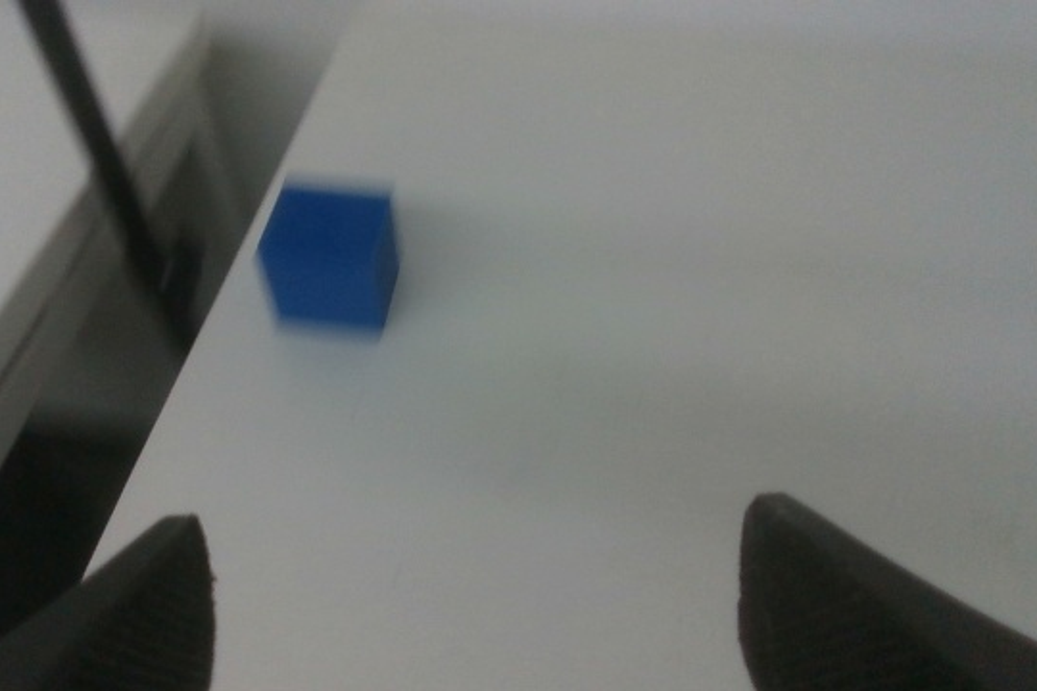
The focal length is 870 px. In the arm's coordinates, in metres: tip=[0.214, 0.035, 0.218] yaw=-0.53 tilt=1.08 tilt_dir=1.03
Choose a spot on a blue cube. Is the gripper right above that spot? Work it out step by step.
Blue cube: pixel (331, 258)
Where the gripper would land: below the image
Error right in the image ≈ -0.055 m
Error up in the image ≈ 0.215 m
Image right, in the arm's axes = (cos(yaw), sin(yaw)) = (cos(-0.53), sin(-0.53)) = (0.863, -0.506)
Image up, in the arm's axes = (-sin(yaw), cos(yaw)) = (0.506, 0.863)
Move = error right × image right + error up × image up = -0.055 × (0.863, -0.506) + 0.215 × (0.506, 0.863) = (0.061, 0.213) m
Target = tip + move = (0.214, 0.035) + (0.061, 0.213) = (0.275, 0.248) m
Length of the move = √(0.061² + 0.213²) = 0.222 m
Lined up (within 0.02 m)? 0.222 ≥ 0.02, so no
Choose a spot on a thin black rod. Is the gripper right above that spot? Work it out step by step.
Thin black rod: pixel (95, 133)
Where the gripper would land: below the image
Error right in the image ≈ -0.184 m
Error up in the image ≈ 0.326 m
Image right, in the arm's axes = (cos(yaw), sin(yaw)) = (cos(-0.53), sin(-0.53)) = (0.863, -0.506)
Image up, in the arm's axes = (-sin(yaw), cos(yaw)) = (0.506, 0.863)
Move = error right × image right + error up × image up = -0.184 × (0.863, -0.506) + 0.326 × (0.506, 0.863) = (0.006, 0.374) m
Target = tip + move = (0.214, 0.035) + (0.006, 0.374) = (0.220, 0.409) m
Length of the move = √(0.006² + 0.374²) = 0.374 m
Lined up (within 0.02 m)? 0.374 ≥ 0.02, so no
